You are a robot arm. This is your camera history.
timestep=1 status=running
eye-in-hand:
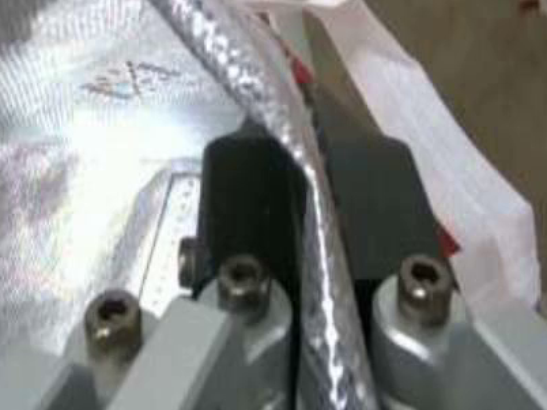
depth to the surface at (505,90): 123 cm
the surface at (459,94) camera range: 126 cm
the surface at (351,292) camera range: 10 cm
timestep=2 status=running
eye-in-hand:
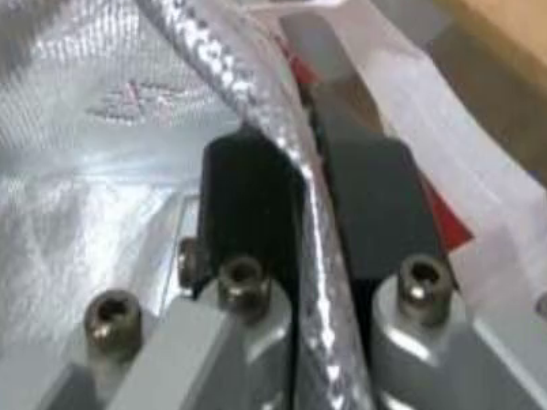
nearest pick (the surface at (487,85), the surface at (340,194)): the surface at (340,194)
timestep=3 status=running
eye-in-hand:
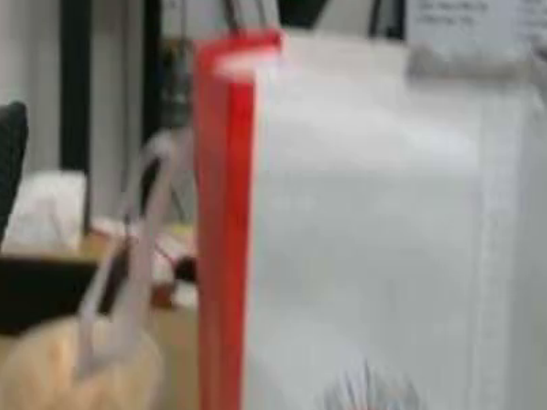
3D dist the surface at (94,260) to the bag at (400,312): 61 cm
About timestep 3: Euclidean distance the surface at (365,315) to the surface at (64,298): 62 cm
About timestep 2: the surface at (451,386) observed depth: 9 cm
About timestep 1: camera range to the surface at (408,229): 11 cm
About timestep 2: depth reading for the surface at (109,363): 9 cm
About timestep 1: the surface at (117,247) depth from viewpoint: 17 cm
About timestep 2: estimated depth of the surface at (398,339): 9 cm
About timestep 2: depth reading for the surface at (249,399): 10 cm
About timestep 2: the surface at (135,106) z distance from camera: 15 cm
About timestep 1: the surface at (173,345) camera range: 8 cm
